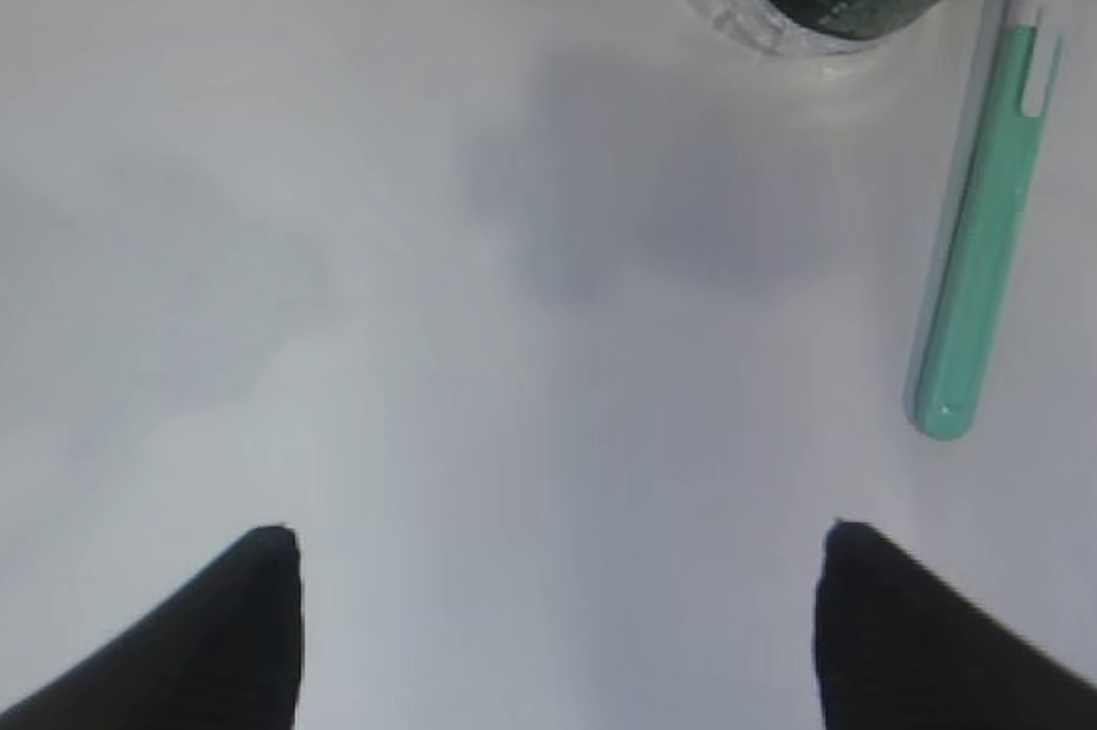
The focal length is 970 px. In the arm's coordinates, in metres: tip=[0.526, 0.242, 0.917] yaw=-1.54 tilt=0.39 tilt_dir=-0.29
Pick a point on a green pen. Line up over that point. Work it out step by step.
Green pen: at (987, 236)
Going straight down, the gripper lands at: (485, 468)
Error right in the image ≈ 0.137 m
Error up in the image ≈ 0.065 m
Image right, in the arm's axes = (cos(yaw), sin(yaw)) = (cos(-1.54), sin(-1.54)) = (0.031, -1.000)
Image up, in the arm's axes = (-sin(yaw), cos(yaw)) = (1.000, 0.031)
Move = error right * image right + error up * image up = 0.137 * (0.031, -1.000) + 0.065 * (1.000, 0.031) = (0.069, -0.135) m
Target = tip + move = (0.526, 0.242) + (0.069, -0.135) = (0.595, 0.107) m
Distance to move = sqrt(0.069^2 + (-0.135)^2) = 0.152 m
Lined up already (within 0.02 m)? 0.152 >= 0.02, so no
